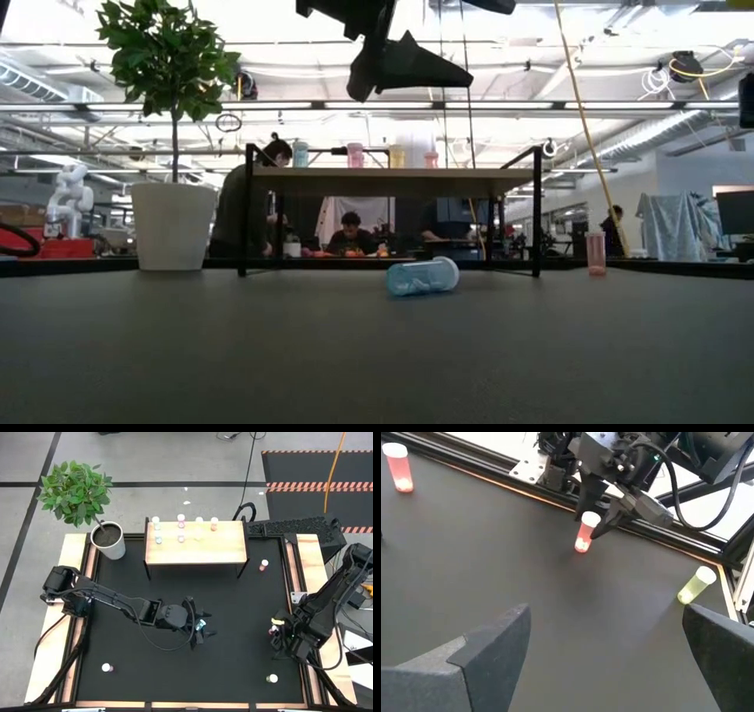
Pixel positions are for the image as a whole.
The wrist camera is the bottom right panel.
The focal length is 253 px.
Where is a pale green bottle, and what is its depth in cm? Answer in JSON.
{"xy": [696, 584], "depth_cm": 36.0}
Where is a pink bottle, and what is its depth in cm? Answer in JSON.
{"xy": [581, 541], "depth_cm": 38.1}
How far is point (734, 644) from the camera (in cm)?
7.4
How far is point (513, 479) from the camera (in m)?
0.45
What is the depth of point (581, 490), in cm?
36.1
